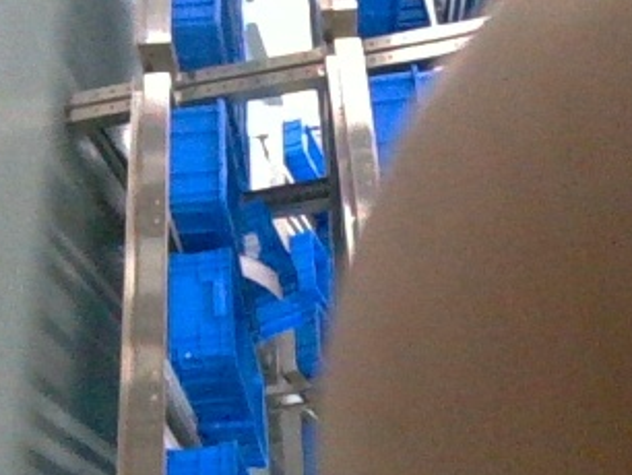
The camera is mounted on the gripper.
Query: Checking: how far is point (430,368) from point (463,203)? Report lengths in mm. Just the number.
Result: 14
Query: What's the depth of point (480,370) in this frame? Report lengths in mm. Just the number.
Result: 63
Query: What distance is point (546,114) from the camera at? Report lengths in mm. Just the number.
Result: 65
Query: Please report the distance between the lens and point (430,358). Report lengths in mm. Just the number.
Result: 68
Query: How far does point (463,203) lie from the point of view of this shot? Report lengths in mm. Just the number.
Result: 68
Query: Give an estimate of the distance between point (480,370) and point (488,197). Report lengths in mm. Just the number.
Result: 14
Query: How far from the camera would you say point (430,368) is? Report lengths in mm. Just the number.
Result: 68
